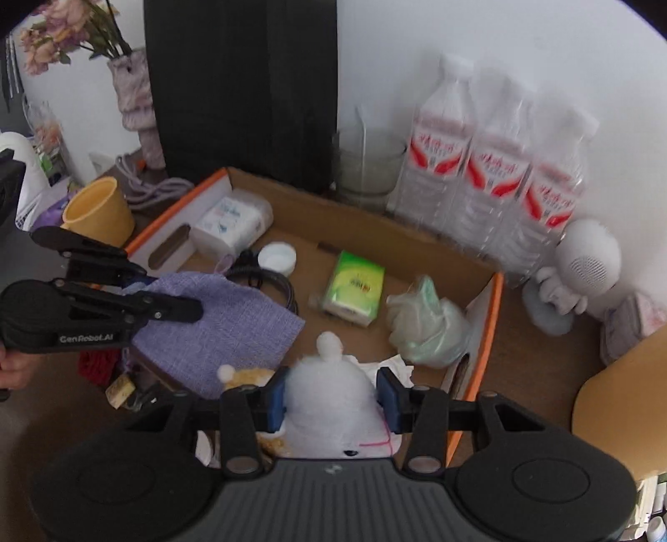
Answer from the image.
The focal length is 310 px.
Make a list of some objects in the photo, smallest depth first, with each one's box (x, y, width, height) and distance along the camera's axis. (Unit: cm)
1. clear plastic bottle: [489, 108, 110, 170], 22.0 cm
2. white astronaut figurine: [522, 219, 99, 116], 22.9 cm
3. clear plastic bottle: [442, 78, 90, 176], 24.0 cm
4. tied plastic bag: [386, 276, 84, 92], 24.1 cm
5. clear plastic bottle: [394, 55, 81, 175], 24.7 cm
6. green yellow box: [322, 251, 63, 75], 29.3 cm
7. yellow mug: [61, 177, 74, 70], 30.3 cm
8. white plastic container: [190, 189, 83, 72], 32.0 cm
9. glass cup: [334, 126, 73, 87], 32.2 cm
10. black coiled cable: [225, 265, 73, 50], 32.2 cm
11. white round lid: [258, 242, 38, 34], 32.9 cm
12. cardboard box: [128, 170, 375, 230], 33.5 cm

